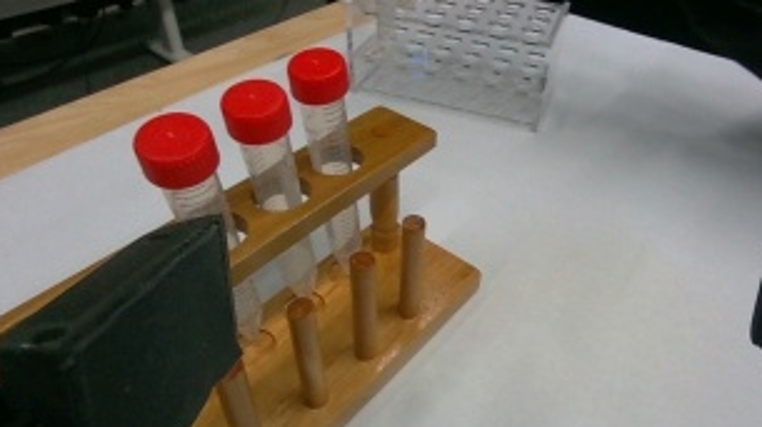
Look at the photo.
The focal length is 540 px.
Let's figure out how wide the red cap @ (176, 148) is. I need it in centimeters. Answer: Best guess: 1.9 cm.
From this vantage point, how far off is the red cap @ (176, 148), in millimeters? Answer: It's about 147 mm away.
